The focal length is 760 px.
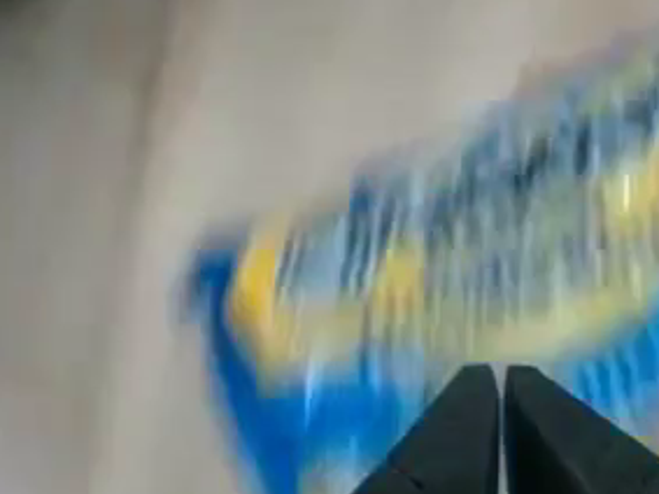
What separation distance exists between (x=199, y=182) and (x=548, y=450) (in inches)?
5.21

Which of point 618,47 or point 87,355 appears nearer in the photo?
point 618,47

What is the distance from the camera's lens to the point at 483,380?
97mm

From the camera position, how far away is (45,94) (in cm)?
21.2

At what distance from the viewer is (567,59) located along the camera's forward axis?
0.165 m

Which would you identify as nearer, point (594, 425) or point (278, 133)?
point (594, 425)

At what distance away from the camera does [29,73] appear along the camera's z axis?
8.50 inches

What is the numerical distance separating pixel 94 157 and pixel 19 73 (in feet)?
0.118

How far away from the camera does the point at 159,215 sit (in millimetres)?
193

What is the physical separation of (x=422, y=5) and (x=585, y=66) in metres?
0.042

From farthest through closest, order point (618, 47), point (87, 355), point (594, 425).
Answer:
1. point (87, 355)
2. point (618, 47)
3. point (594, 425)

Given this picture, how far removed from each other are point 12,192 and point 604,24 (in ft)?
0.508

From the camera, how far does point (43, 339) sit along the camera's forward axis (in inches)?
7.77

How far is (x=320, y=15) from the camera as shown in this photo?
18.9 cm

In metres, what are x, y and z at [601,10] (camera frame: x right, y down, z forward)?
(0.061, -0.053, 0.164)

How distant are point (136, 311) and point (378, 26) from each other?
90mm

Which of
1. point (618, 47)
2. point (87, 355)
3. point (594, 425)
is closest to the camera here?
point (594, 425)

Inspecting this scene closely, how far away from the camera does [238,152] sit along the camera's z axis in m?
0.189

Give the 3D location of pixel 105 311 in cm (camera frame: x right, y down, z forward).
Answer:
(-5.4, 1.6, 19.3)

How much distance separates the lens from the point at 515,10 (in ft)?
0.562

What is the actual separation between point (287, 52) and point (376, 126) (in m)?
0.031

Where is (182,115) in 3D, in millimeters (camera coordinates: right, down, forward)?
(-36, -33, 196)
